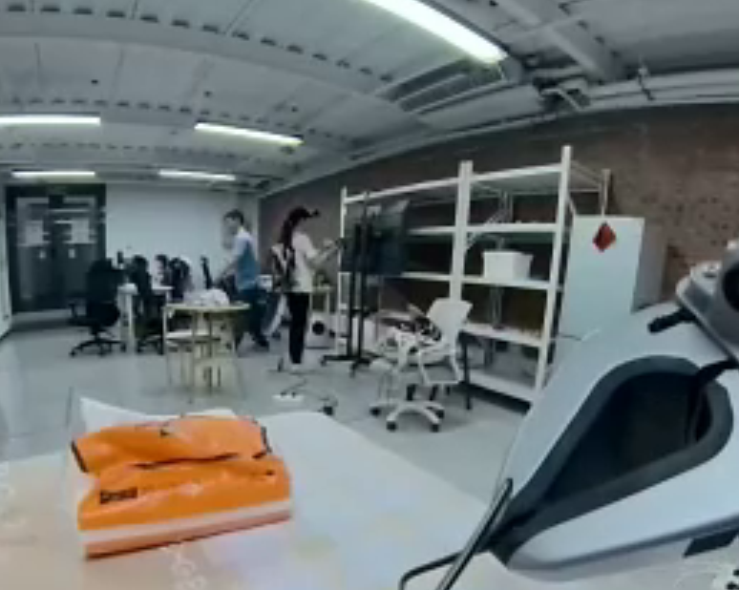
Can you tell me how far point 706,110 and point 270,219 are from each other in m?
4.95

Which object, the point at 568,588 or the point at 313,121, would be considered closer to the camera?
the point at 568,588

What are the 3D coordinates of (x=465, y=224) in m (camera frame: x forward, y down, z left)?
(3.817, -0.632, -0.826)

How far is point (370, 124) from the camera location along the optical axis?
5281mm

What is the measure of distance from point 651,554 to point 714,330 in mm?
84

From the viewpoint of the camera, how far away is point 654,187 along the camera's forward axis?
3087 millimetres

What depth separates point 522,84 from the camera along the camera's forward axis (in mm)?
3562

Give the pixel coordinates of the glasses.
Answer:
(459, 565)

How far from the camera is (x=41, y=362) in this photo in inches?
166.13

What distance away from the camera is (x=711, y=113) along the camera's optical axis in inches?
108.76

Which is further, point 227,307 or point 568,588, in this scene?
point 227,307

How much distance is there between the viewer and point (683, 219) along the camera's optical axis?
2.89 meters

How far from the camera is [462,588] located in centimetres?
23.0

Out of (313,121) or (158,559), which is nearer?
(158,559)

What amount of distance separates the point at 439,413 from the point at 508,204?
2161 mm

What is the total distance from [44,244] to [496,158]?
19.383ft

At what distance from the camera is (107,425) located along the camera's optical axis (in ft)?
0.93

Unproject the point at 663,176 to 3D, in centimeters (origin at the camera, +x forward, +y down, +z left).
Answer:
(303.9, -104.8, -223.6)
